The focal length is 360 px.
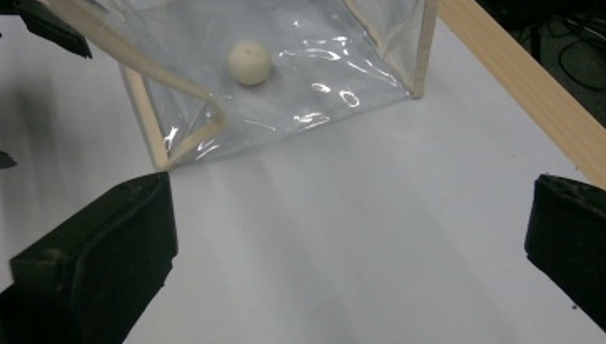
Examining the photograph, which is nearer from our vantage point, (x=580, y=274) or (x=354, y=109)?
(x=580, y=274)

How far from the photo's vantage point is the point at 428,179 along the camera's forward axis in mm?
301

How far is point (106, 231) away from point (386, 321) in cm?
22.0

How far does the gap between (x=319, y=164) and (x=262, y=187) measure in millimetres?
51

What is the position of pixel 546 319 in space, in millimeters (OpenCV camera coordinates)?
(172, 104, 249)

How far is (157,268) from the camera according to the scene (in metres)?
0.08

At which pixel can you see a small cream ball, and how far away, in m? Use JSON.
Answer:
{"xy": [249, 62], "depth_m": 0.323}

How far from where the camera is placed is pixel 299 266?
0.845 feet

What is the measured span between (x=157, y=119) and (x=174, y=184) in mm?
61

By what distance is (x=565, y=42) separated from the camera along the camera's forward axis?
4.482ft

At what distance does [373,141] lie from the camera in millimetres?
317

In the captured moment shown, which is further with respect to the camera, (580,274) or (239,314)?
(239,314)

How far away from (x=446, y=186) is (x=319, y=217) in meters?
0.11

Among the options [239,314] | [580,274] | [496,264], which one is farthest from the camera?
[496,264]

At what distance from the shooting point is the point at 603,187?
0.33m

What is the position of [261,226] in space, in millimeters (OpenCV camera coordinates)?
(-30, 40, 271)

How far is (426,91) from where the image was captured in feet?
1.15

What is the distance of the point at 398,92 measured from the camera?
348 mm
